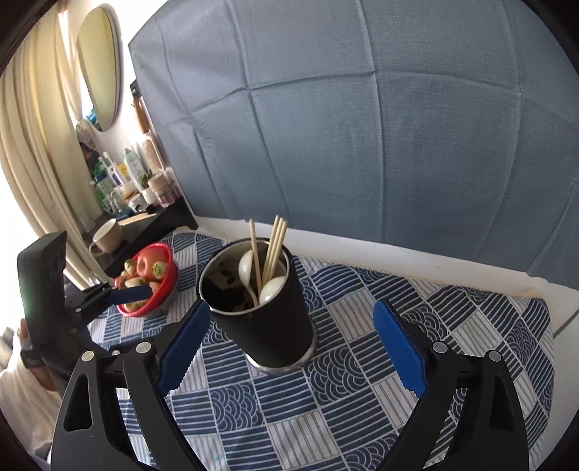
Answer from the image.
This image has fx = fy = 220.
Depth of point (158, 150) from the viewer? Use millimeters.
545 mm.
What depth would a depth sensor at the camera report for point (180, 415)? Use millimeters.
231 mm.
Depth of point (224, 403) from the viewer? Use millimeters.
248 mm.
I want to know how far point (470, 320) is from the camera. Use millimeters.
246 mm.
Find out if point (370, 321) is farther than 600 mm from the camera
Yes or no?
No.
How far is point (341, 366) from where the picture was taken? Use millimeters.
266 mm.
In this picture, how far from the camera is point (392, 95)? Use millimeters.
221 mm.
